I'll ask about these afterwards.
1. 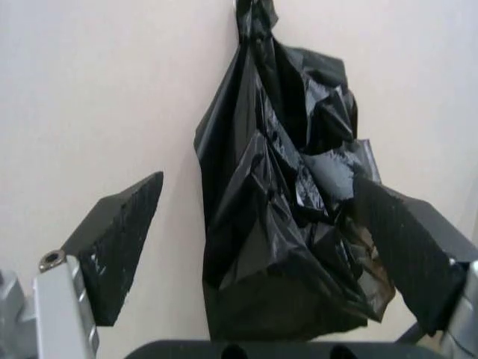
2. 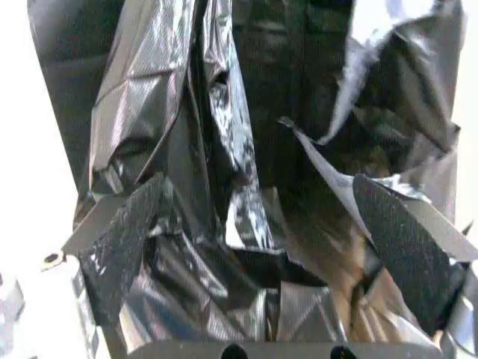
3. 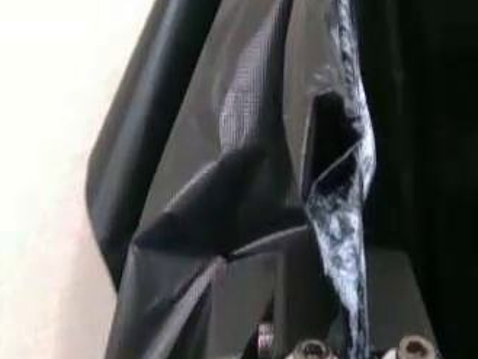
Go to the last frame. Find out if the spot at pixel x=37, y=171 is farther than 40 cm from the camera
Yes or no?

no

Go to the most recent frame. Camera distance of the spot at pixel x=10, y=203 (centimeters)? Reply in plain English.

It's roughly 24.0 cm from the lens.

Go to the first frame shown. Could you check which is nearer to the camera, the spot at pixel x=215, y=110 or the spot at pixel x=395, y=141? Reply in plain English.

Pretty sure it's the spot at pixel x=215, y=110.

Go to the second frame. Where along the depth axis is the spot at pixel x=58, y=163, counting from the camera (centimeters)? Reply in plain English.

Roughly 17.4 cm from the viewpoint.

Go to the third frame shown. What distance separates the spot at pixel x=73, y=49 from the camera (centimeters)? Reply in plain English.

Depth: 23.2 cm.

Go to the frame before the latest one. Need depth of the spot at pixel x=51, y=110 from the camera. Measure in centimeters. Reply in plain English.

That's 16.0 cm.

